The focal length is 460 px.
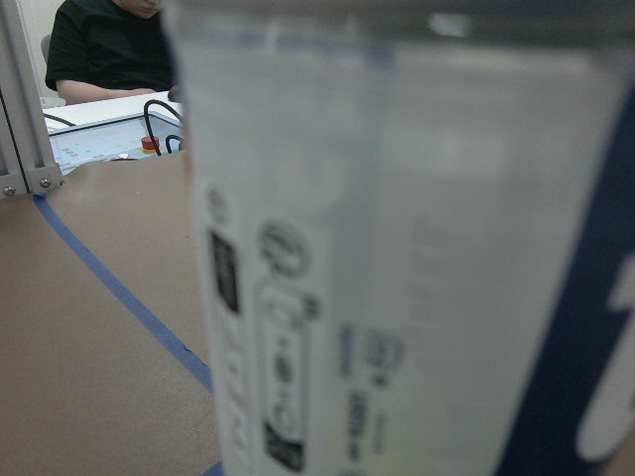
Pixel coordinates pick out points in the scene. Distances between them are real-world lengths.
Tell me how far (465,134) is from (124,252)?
0.35m

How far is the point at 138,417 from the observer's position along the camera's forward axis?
9.74 inches

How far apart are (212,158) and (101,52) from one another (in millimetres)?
1621

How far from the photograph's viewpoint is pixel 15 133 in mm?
429

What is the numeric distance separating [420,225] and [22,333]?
0.30 m

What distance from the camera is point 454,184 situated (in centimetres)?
9.3

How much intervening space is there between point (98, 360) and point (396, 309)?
0.810 feet

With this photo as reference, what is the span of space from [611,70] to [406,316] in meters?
0.10

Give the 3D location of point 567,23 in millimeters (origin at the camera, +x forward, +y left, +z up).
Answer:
(141, -76, 66)

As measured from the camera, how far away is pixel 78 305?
32.4cm

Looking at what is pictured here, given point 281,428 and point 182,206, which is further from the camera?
point 182,206

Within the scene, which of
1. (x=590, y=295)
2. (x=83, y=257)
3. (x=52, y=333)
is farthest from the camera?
(x=83, y=257)

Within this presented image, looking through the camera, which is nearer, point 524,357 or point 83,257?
point 524,357

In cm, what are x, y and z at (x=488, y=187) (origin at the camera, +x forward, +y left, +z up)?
(9.4, -3.5, 1.1)

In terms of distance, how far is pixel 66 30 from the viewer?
55.42 inches

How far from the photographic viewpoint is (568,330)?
0.12 meters

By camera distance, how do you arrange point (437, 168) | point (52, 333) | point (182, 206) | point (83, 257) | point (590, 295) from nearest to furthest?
point (437, 168), point (590, 295), point (52, 333), point (83, 257), point (182, 206)

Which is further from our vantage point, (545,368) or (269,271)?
(545,368)

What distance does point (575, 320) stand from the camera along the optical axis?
116mm

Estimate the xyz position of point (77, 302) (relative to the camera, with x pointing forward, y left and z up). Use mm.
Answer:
(327, 170, -45)

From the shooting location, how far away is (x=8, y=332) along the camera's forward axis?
29.7cm

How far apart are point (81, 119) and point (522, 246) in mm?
1047

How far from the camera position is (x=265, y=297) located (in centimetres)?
10.3
